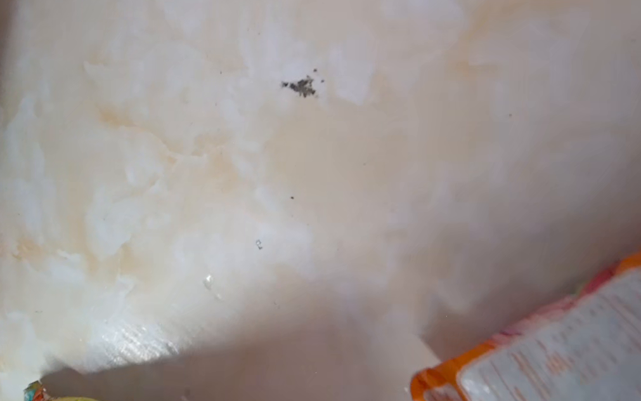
viewer distance to pixel (x=337, y=114): 15.9 cm
viewer distance to pixel (x=554, y=223): 14.6 cm
pixel (x=605, y=54) camera range: 14.4 cm
